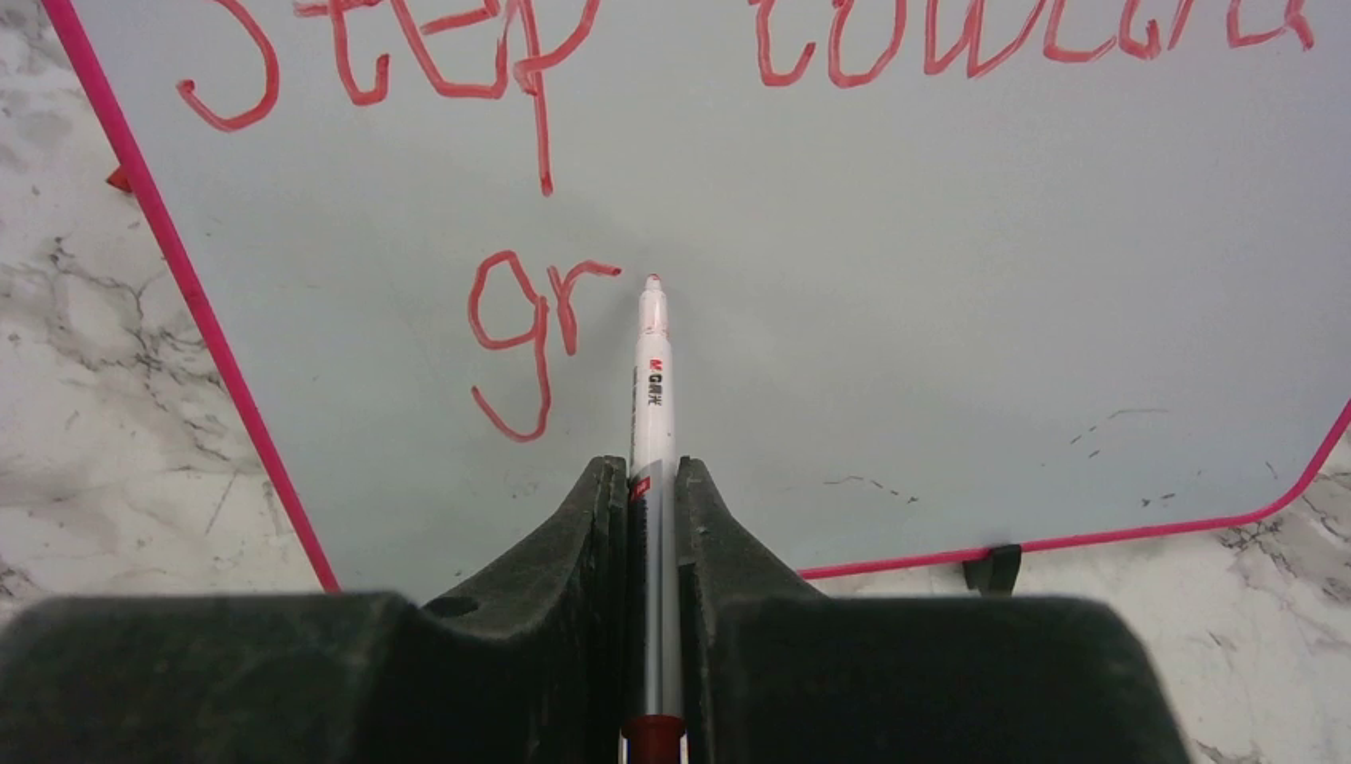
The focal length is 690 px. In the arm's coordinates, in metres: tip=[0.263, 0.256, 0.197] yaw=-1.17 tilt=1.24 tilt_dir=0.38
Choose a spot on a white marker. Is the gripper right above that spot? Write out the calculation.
White marker: at (652, 382)
Where the gripper would land: (645, 568)
Gap right in the picture ≈ -0.001 m
Gap up in the picture ≈ 0.024 m
Picture right, in the arm's axes = (cos(yaw), sin(yaw)) = (cos(-1.17), sin(-1.17)) = (0.390, -0.921)
Picture up, in the arm's axes = (-sin(yaw), cos(yaw)) = (0.921, 0.390)
Move = gap right × picture right + gap up × picture up = -0.001 × (0.390, -0.921) + 0.024 × (0.921, 0.390) = (0.022, 0.010) m
Target = tip + move = (0.263, 0.256) + (0.022, 0.010) = (0.285, 0.266) m
Distance to move = √(0.022² + 0.010²) = 0.024 m
Lined up (within 0.02 m)? 0.024 ≥ 0.02, so no
